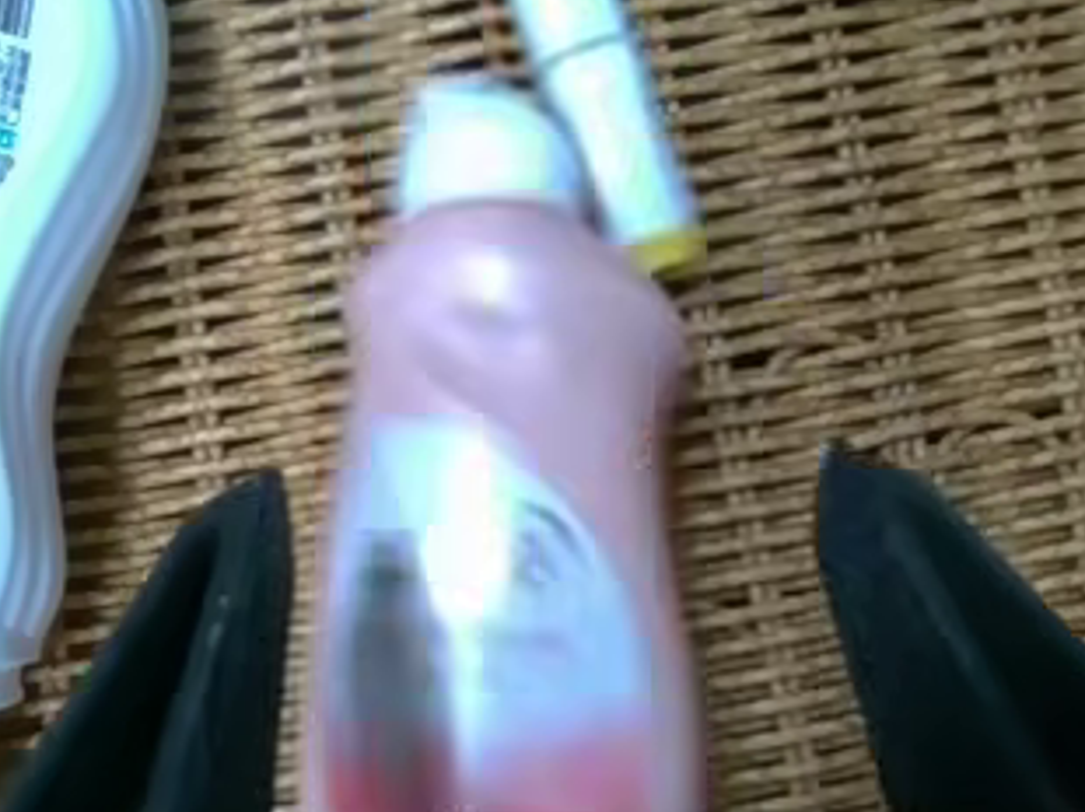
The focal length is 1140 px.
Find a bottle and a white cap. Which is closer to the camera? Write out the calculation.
Bottle: pixel (502, 726), depth ~ 14.5 cm
White cap: pixel (488, 152), depth ~ 17.2 cm
Comparison: 14.5 < 17.2
Closer: bottle
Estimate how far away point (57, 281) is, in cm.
16.7
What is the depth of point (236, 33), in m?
0.196
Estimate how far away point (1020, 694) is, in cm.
9.1
